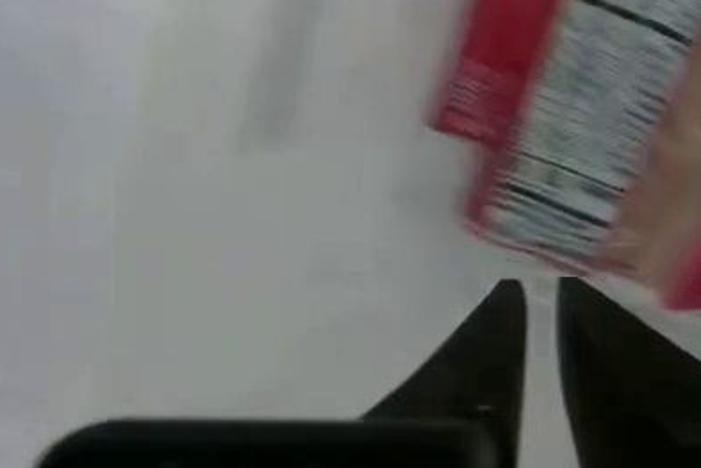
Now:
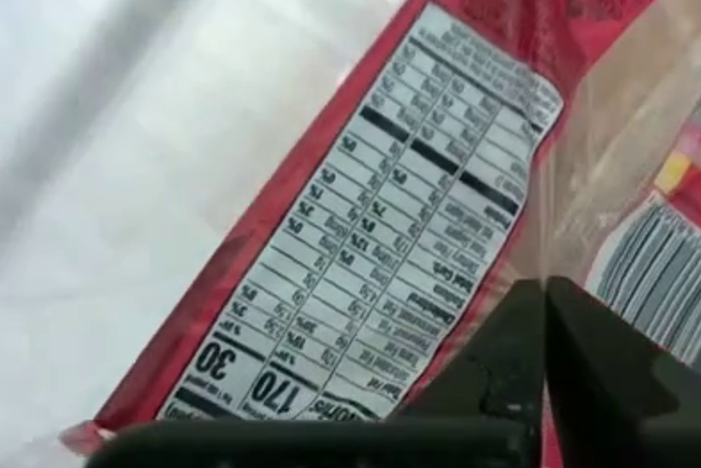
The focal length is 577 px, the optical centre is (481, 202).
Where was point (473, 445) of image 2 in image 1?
on the gripper
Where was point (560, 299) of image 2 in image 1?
on the gripper
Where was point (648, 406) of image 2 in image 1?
on the gripper
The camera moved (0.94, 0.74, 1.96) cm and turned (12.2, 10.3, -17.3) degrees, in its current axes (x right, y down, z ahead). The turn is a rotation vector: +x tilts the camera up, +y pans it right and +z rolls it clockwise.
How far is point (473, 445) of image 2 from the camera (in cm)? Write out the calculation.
In image 1: it moves with the camera, so can't triangulate
Estimated depth ≈ 3.4 cm
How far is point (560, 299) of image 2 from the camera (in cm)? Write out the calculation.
In image 1: it moves with the camera, so can't triangulate
Estimated depth ≈ 9.2 cm
